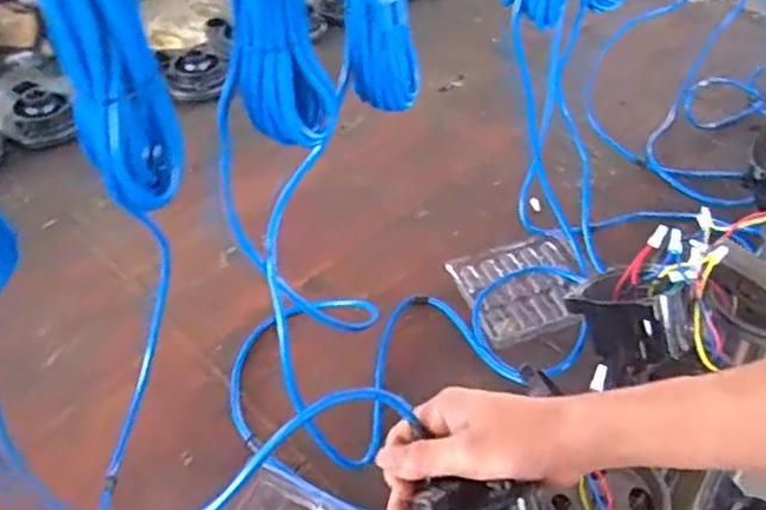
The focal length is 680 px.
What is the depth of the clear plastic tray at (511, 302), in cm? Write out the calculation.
Opposite edges: (463, 299), (577, 267)
Actual size ~ 15.2 cm
Size in pixels = sqrt((577 - 463)**2 + (299 - 267)**2) = 118 px
Depth = focal length * actual size / size in pixels = 680 * 15.2 / 118 = 87.6 cm
